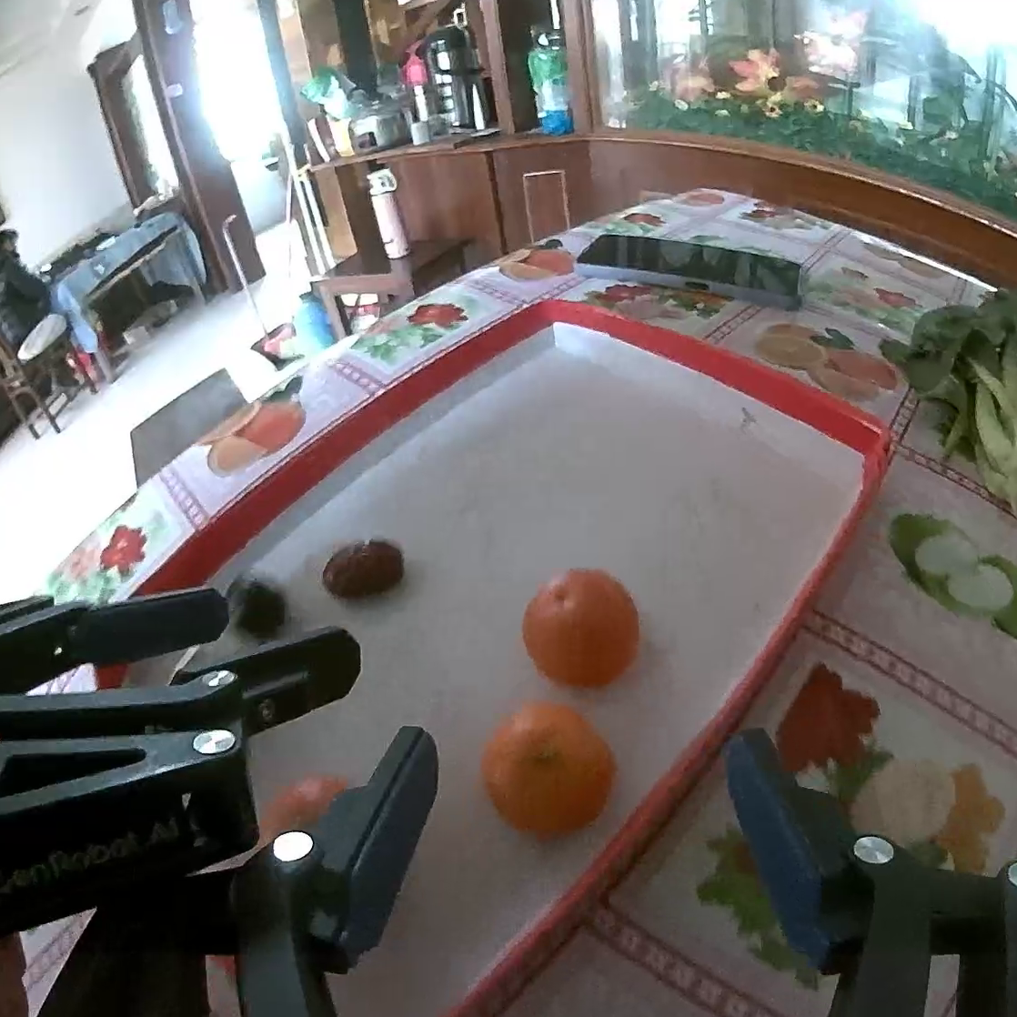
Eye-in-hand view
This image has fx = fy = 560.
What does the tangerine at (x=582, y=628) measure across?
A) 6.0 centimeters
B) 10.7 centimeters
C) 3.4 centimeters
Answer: C) 3.4 centimeters
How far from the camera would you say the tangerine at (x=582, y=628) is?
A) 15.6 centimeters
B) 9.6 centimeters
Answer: A) 15.6 centimeters
